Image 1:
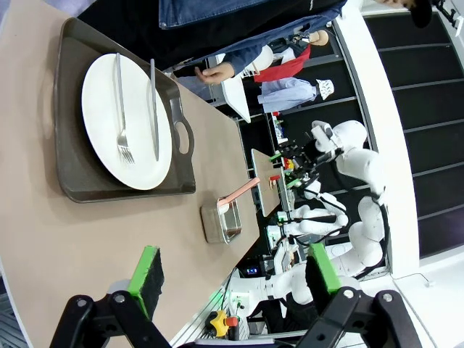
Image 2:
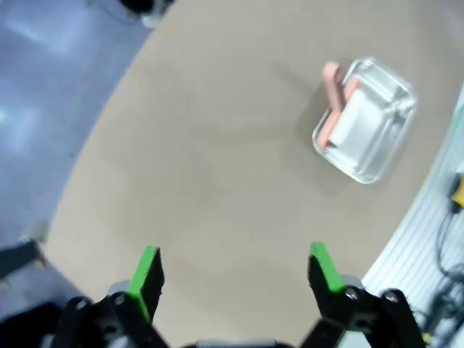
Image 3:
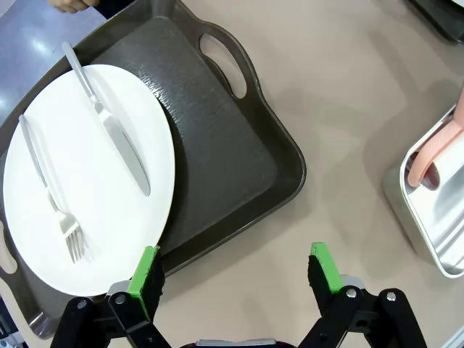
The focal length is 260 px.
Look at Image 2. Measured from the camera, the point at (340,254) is 43.3 centimetres away.
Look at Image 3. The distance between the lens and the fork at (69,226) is 24.8 centimetres.
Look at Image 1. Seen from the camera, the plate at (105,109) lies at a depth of 38.1 centimetres.
